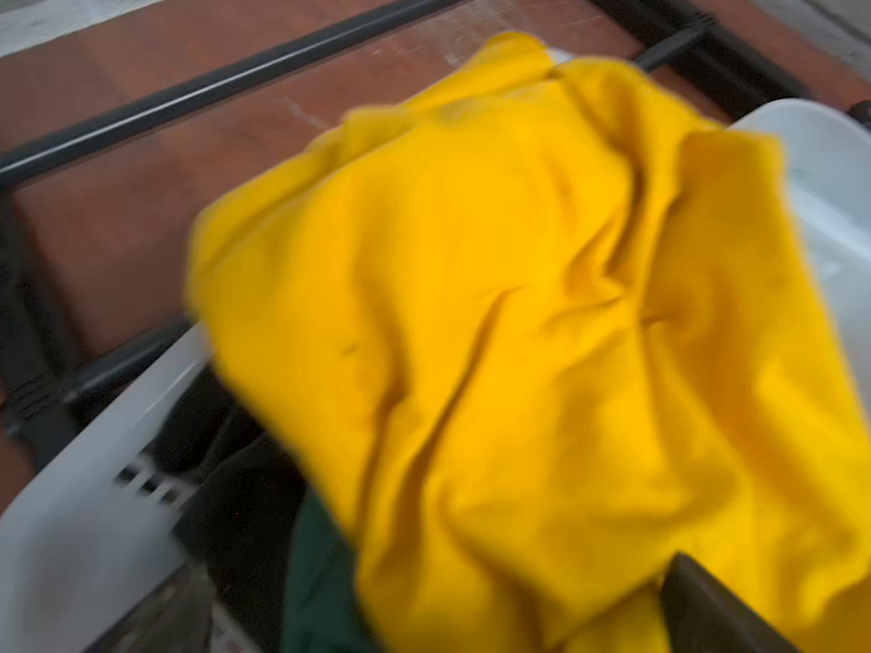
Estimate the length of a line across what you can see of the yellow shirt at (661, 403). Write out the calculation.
Physical size ~ 13.8 cm
Edges: (344, 533), (833, 333)
Size in pixels = sqrt((833 - 344)**2 + (533 - 333)**2) = 528 px
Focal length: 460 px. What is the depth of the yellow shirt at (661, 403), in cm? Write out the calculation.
Depth = focal length * physical size / size in pixels = 460 * 13.8 / 528 = 12.0 cm
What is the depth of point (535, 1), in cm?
47.2
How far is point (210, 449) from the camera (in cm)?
16.9
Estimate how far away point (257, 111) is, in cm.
37.2
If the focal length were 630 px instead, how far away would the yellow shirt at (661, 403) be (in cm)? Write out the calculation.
Depth = focal length * physical size / size in pixels = 630 * 13.8 / 528 = 16.5 cm
